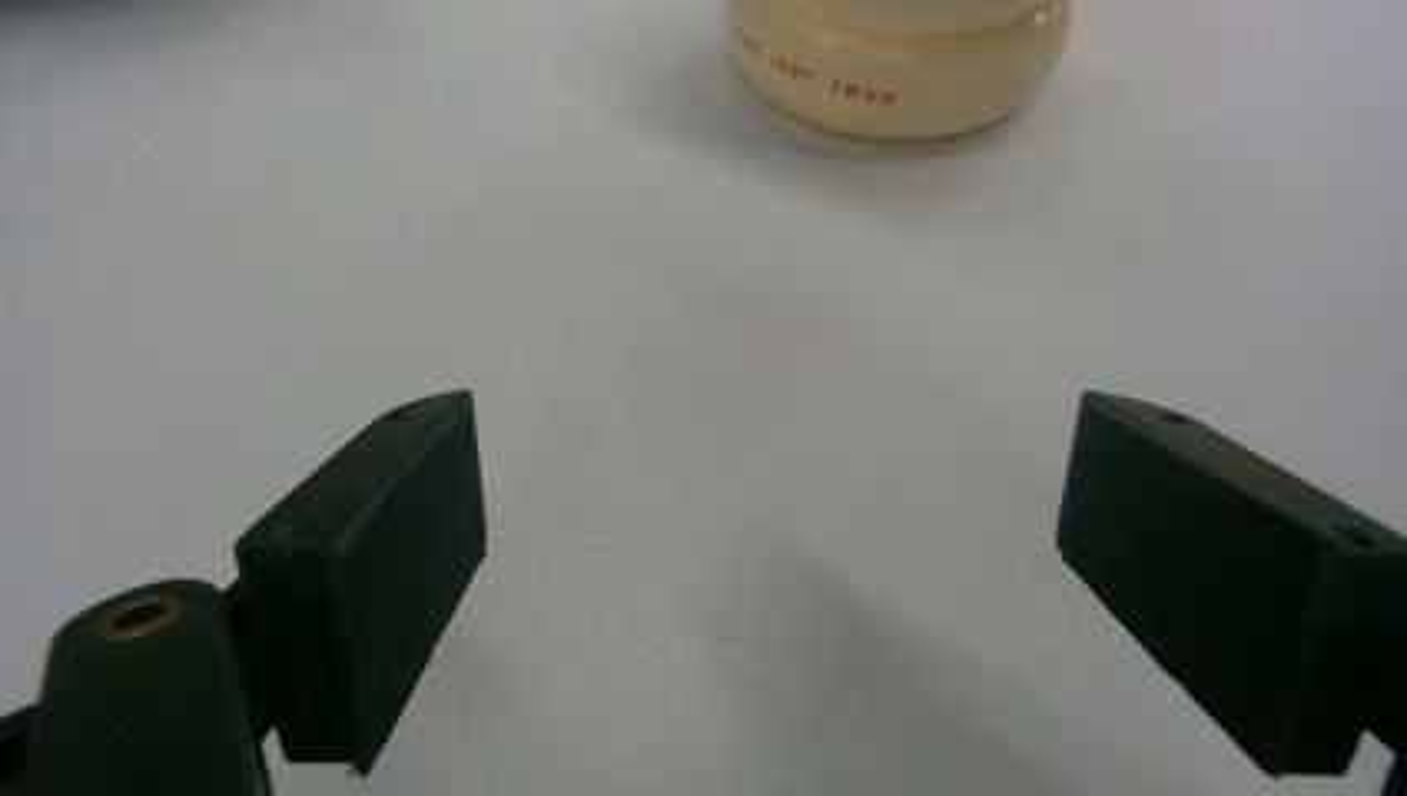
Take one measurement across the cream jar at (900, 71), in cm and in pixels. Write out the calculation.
Actual size ≈ 8.7 cm
Edge pixels: (741, 71), (1050, 71)
Size in pixels = 1050 - 741 = 309 px
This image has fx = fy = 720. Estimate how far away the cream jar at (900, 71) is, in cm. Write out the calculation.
Distance = focal length × actual size / size in pixels = 720 × 8.7 / 309 = 20.3 cm
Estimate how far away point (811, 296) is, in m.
0.18
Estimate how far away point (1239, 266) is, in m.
0.18
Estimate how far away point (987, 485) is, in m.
0.15
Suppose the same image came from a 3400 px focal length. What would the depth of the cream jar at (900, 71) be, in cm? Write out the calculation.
Distance = focal length × actual size / size in pixels = 3400 × 8.7 / 309 = 95.7 cm
